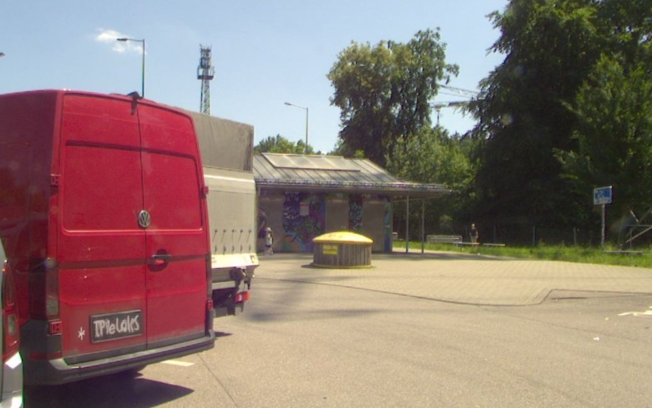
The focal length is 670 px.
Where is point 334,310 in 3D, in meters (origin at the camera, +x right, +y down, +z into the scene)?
(0.13, 1.86, 12.28)

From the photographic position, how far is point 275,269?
20.7 meters

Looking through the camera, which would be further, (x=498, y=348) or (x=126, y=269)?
(x=498, y=348)

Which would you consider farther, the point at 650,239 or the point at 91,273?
the point at 650,239

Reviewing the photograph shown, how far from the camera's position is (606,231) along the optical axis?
5127 cm

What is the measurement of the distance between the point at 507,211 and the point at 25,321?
54.3 metres

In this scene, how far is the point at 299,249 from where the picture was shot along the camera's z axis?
1165 inches

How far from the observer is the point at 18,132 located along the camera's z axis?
495 cm

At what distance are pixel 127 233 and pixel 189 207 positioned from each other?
833 mm

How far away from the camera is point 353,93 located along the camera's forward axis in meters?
63.0

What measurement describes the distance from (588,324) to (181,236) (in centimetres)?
739

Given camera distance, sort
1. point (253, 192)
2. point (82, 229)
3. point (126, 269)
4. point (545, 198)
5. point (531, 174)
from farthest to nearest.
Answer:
point (531, 174), point (545, 198), point (253, 192), point (126, 269), point (82, 229)

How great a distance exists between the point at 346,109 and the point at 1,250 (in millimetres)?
66242

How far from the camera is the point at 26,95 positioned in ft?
16.4

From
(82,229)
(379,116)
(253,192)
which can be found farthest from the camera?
(379,116)

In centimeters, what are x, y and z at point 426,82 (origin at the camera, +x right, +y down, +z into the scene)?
(934, -1103, 6495)

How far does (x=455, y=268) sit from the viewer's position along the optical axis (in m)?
22.1

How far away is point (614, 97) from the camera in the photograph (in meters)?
34.3

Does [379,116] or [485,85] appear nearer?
[485,85]

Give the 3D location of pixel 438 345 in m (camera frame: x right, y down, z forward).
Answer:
(1.41, 1.73, 8.69)

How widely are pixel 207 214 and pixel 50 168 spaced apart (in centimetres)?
172

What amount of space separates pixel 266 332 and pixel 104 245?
4.78 metres

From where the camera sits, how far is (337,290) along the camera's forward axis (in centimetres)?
1555
